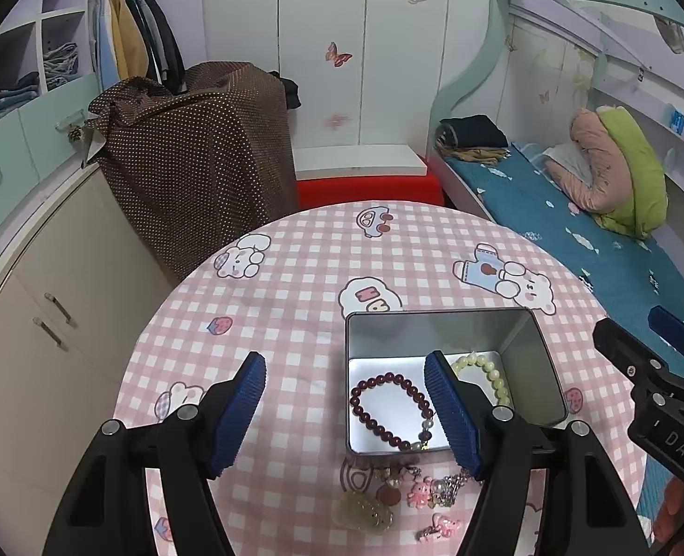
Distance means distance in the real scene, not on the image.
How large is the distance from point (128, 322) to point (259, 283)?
0.734 m

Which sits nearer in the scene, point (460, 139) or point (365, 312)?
point (365, 312)

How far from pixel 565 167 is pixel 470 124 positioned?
54.3cm

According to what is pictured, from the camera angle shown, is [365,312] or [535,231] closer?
[365,312]

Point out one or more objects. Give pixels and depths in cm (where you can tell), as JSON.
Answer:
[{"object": "open metal tin", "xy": [523, 344], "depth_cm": 19.3}, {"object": "blue cover", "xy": [556, 213], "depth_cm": 94.2}, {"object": "sparkly chain", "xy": [448, 489]}, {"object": "dark red bead bracelet", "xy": [383, 406]}, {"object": "round pink checked table", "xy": [300, 297], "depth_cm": 29.1}, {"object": "pale yellow bead bracelet", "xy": [488, 371]}]

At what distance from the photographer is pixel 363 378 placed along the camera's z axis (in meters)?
0.226

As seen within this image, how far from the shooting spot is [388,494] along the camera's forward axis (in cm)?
16.1

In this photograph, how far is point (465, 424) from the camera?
0.230 feet

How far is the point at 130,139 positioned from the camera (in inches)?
22.54

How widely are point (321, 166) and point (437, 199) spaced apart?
569 mm

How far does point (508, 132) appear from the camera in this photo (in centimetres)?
135.1

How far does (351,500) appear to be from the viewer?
15.8 centimetres

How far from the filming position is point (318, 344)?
0.252 metres

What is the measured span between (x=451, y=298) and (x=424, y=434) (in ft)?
0.480

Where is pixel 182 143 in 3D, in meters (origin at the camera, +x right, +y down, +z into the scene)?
(-0.419, -0.354, 0.613)

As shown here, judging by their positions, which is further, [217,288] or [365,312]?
[217,288]

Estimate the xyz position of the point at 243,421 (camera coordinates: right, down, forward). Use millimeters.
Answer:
(-33, 48, 84)

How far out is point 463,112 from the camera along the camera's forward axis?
1.278m
